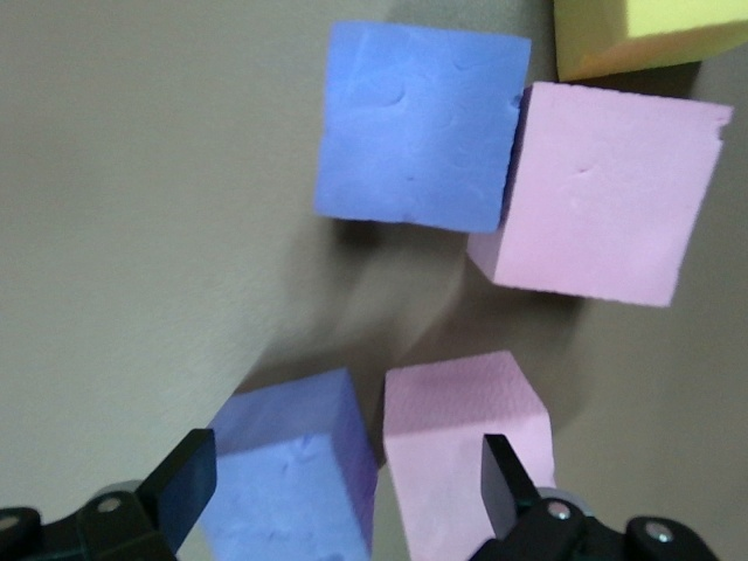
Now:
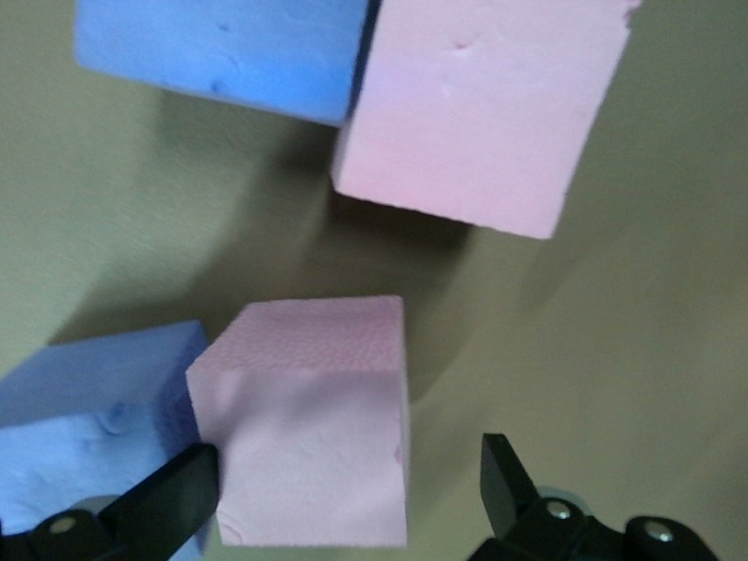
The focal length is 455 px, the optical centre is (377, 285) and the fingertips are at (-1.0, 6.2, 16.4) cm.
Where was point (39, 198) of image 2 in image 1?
[242, 290]
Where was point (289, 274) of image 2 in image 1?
[432, 338]
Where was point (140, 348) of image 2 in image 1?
[308, 392]
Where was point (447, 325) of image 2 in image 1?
[569, 376]
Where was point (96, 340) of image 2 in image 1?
[271, 390]
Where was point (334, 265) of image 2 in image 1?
[470, 329]
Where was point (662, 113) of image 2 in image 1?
out of view
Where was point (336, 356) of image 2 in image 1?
[492, 411]
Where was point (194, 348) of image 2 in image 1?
[348, 390]
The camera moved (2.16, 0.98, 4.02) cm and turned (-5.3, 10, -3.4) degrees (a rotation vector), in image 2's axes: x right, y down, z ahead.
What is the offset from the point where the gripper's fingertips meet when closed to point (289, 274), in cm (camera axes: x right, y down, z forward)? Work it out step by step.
In image 1: (432, 338)
Lens distortion: small
Without the rotation = (432, 338) rotated by (5.3, -10, 3.4) degrees = (350, 296)
Parallax in x = 350 - 289 = 61 px
Pixels from centre = 350 - 377 = -27 px
Depth = (focal length · move right - pixels from centre · move ahead) / parallax = (455 · 2.16 - (-27) · 4.02) / 61 = (982.8 - (-108.54)) / 61 = 1091.34 / 61 = 17.9 cm
Right of the camera = (x - centre x) · depth / focal length = (289 - 377) · 17.9 / 455 = -3.5 cm
Down from the camera = (y - centre y) · depth / focal length = (274 - 285) · 17.9 / 455 = -0.4 cm
Offset = (right, down, depth) - fingertips = (-3.5, -0.4, 17.9) - (-1.0, 6.2, 16.4) = (-2.5, -6.6, 1.5) cm
Between the fingers? no
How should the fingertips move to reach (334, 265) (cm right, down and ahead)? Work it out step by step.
In image 1: (470, 329)
Lens distortion: small
Without the rotation = (470, 329) rotated by (5.3, -10, 3.4) degrees = (388, 289)
Parallax in x = 388 - 334 = 54 px
Pixels from centre = 388 - 377 = 11 px
Depth = (focal length · move right - pixels from centre · move ahead) / parallax = (455 · 2.16 - 11 · 4.02) / 54 = (982.8 - 44.22) / 54 = 938.58 / 54 = 17.4 cm
Right of the camera = (x - centre x) · depth / focal length = (334 - 377) · 17.4 / 455 = -1.6 cm
Down from the camera = (y - centre y) · depth / focal length = (265 - 285) · 17.4 / 455 = -0.8 cm
Offset = (right, down, depth) - fingertips = (-1.6, -0.8, 17.4) - (-1.0, 6.2, 16.4) = (-0.6, -7.0, 1.0) cm
Between the fingers? no
